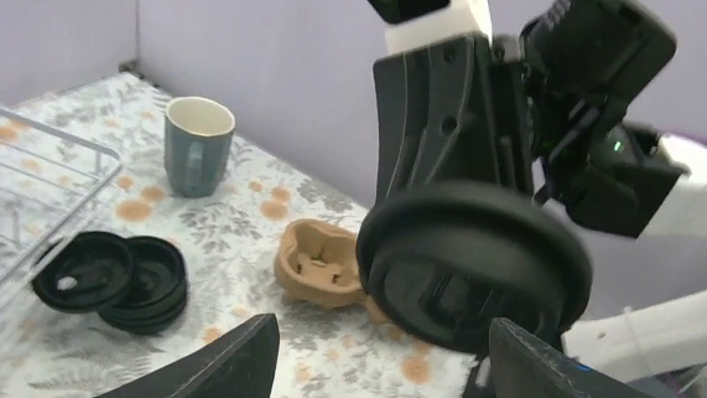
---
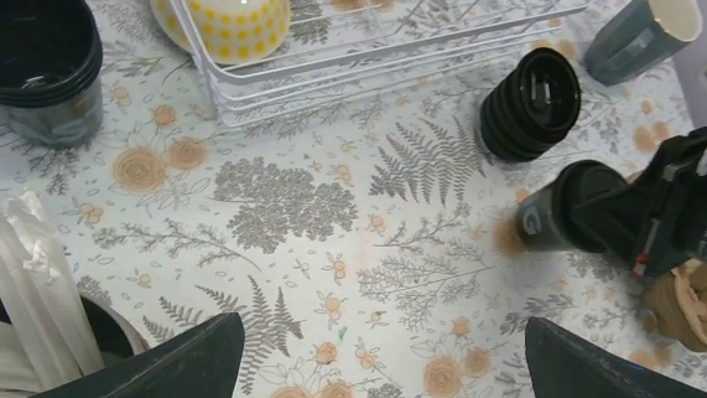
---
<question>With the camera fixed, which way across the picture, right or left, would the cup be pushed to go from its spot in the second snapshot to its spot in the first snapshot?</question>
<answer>left</answer>
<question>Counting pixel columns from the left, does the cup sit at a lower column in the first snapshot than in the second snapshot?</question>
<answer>yes</answer>
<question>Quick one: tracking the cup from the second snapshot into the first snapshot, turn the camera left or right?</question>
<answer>left</answer>
